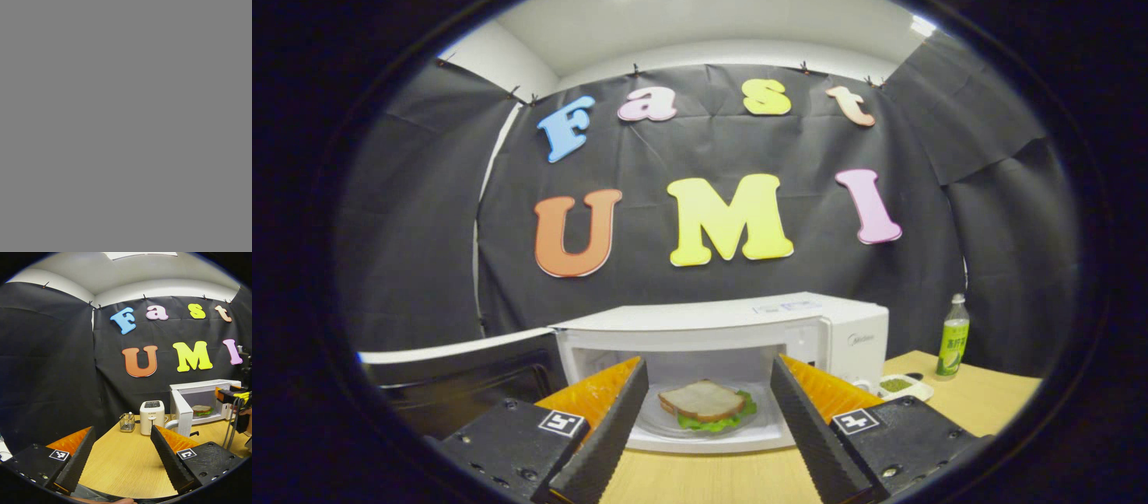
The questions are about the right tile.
Q: Give the depth of the surface at 583,131 relative to the camera. [cm]
A: 79.8
Q: Give the depth of the sandwich seen at 706,403 relative to the camera. [cm]
A: 33.5
Q: Give the depth of the surface at 839,346 relative to the camera. [cm]
A: 22.8
